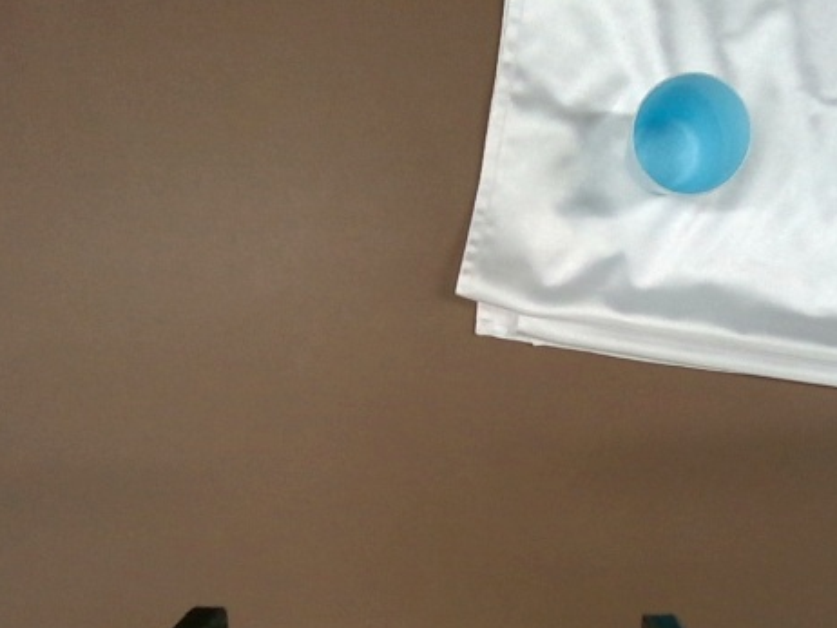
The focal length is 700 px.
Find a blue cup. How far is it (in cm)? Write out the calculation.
Pixel: (689, 133)
Opposite edges: (691, 73), (691, 192)
Span in pixels = 192 - 73 = 119 px
Real span ~ 8.0 cm
Depth = focal length * real span / span in pixels = 700 * 8.0 / 119 = 47.1 cm
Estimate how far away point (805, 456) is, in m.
0.553
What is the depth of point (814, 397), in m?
0.547
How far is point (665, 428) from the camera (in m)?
0.554
